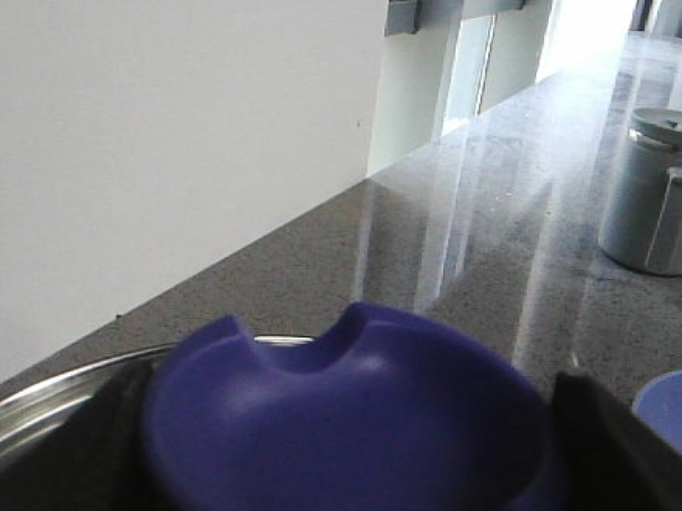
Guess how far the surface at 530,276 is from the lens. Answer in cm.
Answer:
61.1 cm
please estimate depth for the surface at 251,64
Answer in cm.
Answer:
52.7 cm
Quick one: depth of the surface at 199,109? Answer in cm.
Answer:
49.0 cm
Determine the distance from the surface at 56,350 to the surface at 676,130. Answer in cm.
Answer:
48.0 cm
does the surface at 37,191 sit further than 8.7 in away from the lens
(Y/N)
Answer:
Y
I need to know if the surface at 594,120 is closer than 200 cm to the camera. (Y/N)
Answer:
Y
